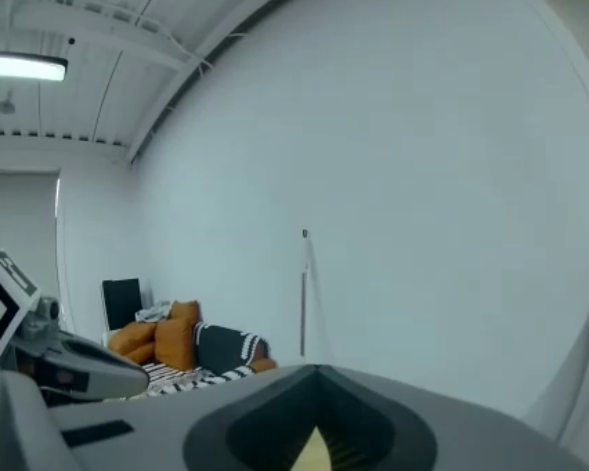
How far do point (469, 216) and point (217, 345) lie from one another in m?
1.356

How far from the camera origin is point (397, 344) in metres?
0.591

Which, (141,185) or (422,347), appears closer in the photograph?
(422,347)

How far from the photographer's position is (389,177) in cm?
64.6

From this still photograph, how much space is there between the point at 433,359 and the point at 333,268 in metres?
0.479

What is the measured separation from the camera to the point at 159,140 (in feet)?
7.007

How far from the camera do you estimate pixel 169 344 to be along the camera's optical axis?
49.81 inches

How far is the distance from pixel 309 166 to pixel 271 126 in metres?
0.347

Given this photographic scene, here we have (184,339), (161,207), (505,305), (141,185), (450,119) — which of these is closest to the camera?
(505,305)

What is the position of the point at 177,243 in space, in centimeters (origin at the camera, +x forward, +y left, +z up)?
(162.8, 95.2, -4.9)

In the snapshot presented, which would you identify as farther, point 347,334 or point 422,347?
point 347,334

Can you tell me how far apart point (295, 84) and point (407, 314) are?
111.0 cm

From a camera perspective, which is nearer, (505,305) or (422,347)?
(505,305)

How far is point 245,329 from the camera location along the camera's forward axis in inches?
42.71

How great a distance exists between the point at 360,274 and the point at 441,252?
0.928ft

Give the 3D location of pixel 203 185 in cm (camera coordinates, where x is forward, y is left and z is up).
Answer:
(137.7, 60.7, 33.9)

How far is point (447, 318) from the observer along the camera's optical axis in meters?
0.502

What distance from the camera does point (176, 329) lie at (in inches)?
49.60

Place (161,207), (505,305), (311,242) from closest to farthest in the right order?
(505,305)
(311,242)
(161,207)

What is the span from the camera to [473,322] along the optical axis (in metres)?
0.450

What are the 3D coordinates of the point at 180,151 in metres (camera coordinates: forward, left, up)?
(1.692, 0.981, 0.734)

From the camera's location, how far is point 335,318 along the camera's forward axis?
0.749m

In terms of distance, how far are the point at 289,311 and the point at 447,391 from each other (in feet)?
2.305
